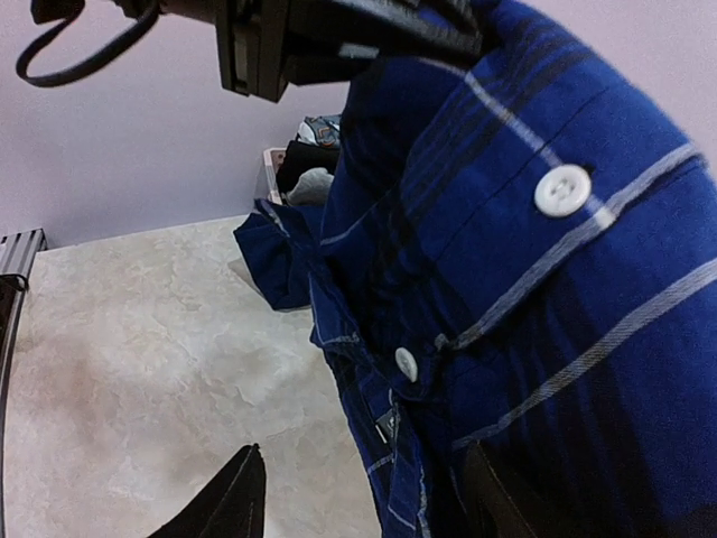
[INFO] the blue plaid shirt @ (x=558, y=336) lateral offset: 42 mm right.
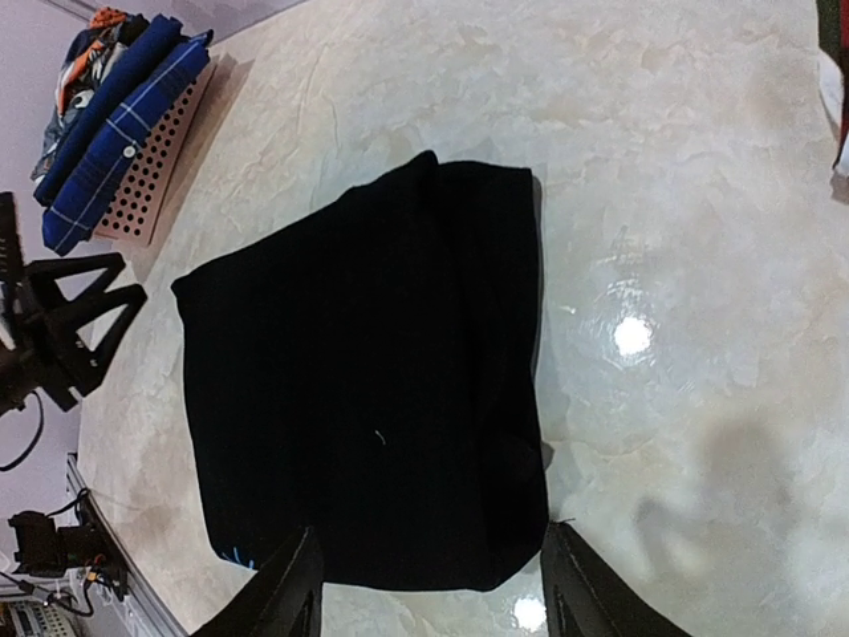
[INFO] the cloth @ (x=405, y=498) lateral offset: 11 mm left.
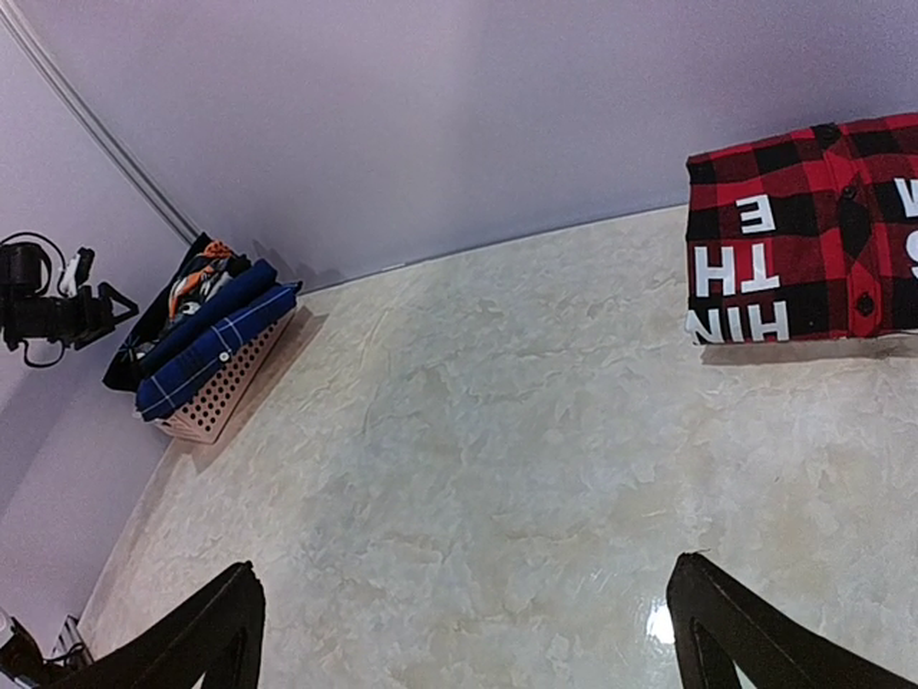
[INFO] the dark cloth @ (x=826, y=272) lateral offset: 238 mm right.
